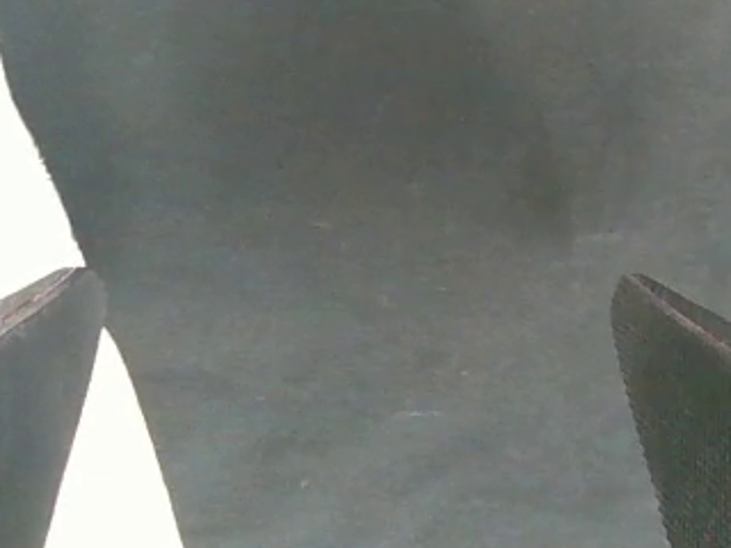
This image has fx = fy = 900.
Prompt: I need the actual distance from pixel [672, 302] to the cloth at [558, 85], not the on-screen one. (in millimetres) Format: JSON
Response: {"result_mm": 39}

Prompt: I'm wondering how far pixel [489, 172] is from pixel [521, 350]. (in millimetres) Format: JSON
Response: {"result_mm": 45}

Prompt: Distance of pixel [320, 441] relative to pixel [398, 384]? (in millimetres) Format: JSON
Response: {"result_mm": 23}

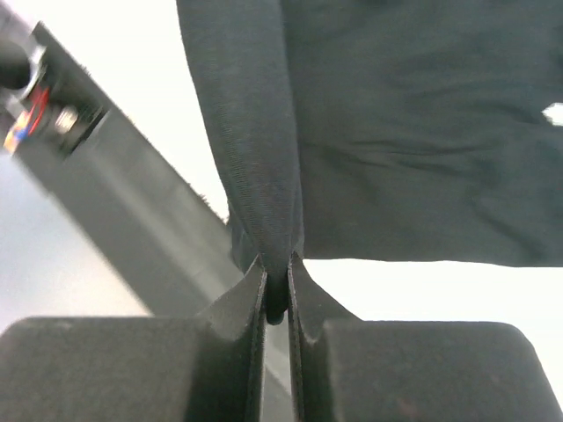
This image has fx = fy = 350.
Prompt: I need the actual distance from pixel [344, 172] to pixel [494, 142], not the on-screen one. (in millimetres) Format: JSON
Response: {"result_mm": 119}

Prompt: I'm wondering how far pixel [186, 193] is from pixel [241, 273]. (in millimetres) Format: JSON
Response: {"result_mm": 93}

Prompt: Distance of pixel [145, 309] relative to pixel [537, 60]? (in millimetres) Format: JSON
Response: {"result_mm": 406}

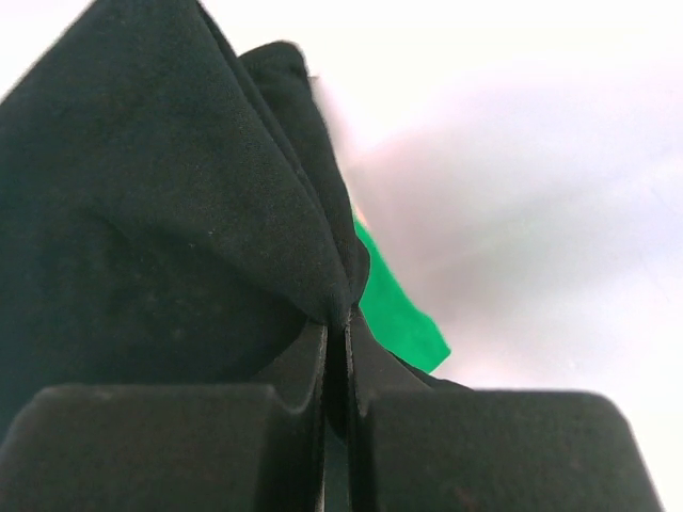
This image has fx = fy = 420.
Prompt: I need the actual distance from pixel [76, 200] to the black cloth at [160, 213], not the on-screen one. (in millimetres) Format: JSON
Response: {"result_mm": 36}

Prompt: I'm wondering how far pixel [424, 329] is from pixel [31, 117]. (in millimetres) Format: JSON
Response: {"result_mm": 267}

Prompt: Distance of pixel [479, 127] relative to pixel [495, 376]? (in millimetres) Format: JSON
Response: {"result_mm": 202}

